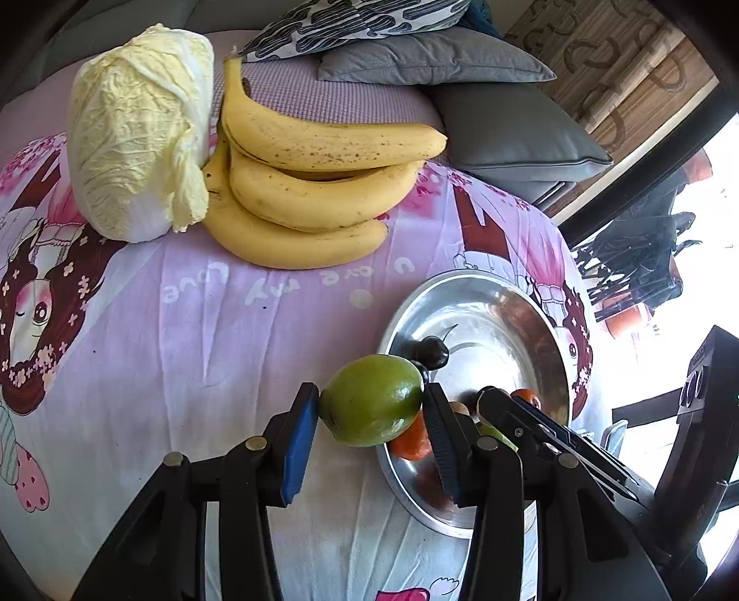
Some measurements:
Width-wise, the green fruit at <368, 403> comes in at 4.5 cm.
Between the pale yellow crinkled napa cabbage at <162, 132> and the cloth at <190, 345>, the object deeper in the scene is the cloth.
